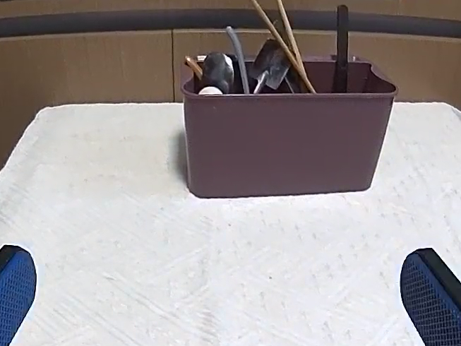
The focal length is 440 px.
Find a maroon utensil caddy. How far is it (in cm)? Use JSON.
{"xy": [271, 144], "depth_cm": 36.8}
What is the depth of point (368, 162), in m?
0.385
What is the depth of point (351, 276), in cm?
30.8
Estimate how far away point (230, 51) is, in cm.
54.7
